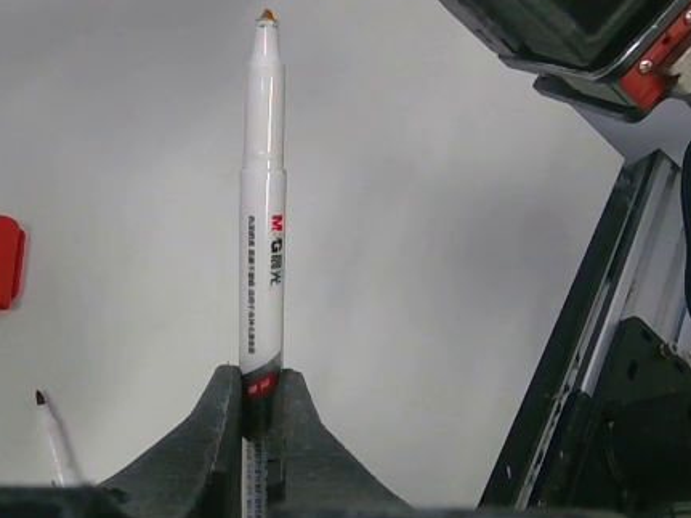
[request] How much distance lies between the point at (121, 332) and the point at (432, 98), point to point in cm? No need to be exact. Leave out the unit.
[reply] 28
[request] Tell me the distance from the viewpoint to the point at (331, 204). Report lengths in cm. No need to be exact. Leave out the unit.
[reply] 38
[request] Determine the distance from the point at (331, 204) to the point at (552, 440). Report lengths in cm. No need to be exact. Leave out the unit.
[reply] 20
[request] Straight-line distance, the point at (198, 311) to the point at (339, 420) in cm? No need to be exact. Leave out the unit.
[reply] 9
